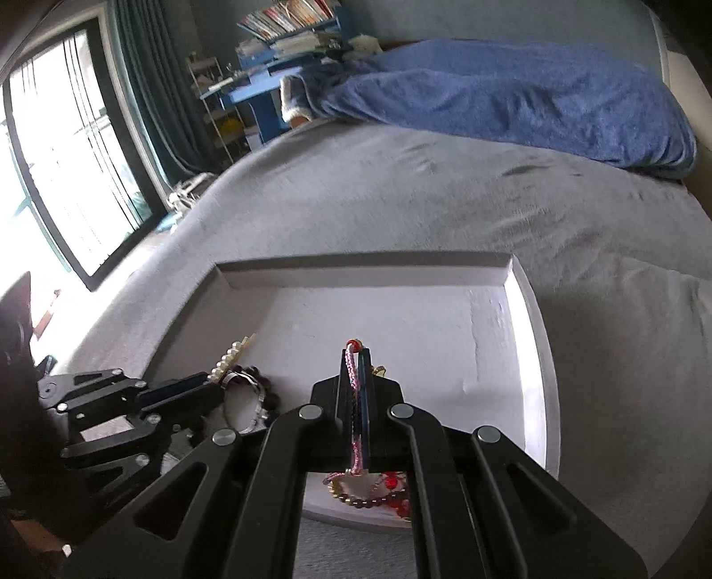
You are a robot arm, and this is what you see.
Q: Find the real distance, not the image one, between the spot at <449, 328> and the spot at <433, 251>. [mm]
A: I'd say 61 mm.
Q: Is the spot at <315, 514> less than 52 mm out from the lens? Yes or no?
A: No
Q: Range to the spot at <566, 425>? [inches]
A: About 4.8 in.
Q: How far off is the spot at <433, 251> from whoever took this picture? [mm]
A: Close to 208 mm.
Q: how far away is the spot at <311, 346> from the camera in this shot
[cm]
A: I'd say 21.4 cm.
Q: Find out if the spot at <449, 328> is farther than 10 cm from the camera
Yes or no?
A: Yes
